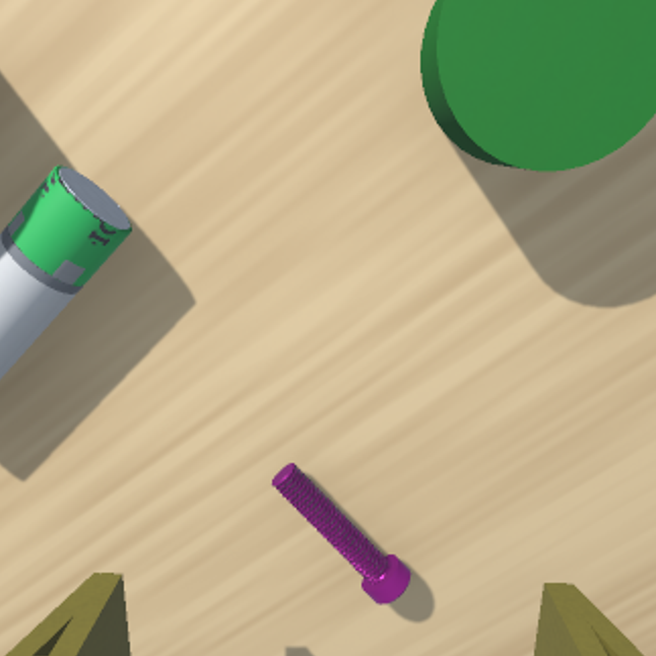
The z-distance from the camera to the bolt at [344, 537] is 127 mm.
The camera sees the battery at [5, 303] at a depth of 110 mm.
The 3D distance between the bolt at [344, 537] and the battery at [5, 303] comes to 70 mm.
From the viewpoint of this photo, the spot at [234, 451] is 131 mm away.
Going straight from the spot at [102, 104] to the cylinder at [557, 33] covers 69 mm.
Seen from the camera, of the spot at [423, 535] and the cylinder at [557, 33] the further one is the spot at [423, 535].
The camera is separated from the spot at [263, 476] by 132 mm.
